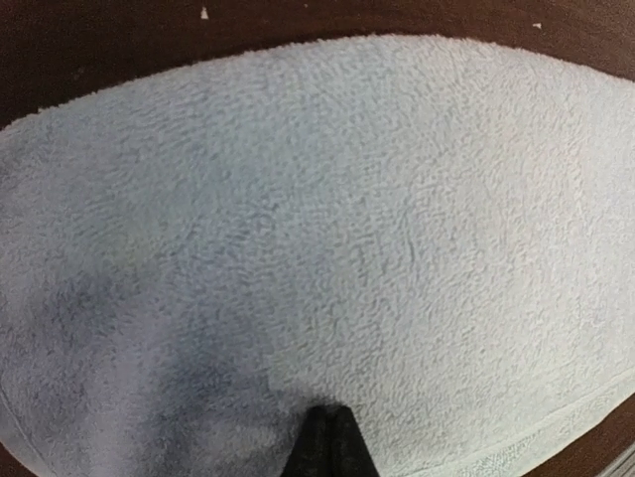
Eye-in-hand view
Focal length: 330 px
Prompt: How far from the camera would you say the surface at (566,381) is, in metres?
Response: 0.110

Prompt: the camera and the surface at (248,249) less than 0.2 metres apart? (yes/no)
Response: Yes.

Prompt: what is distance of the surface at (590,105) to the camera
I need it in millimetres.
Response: 96

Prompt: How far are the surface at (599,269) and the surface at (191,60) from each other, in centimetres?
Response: 16.3

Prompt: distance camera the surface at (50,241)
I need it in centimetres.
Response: 7.1

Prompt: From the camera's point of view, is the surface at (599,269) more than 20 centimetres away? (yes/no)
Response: No.

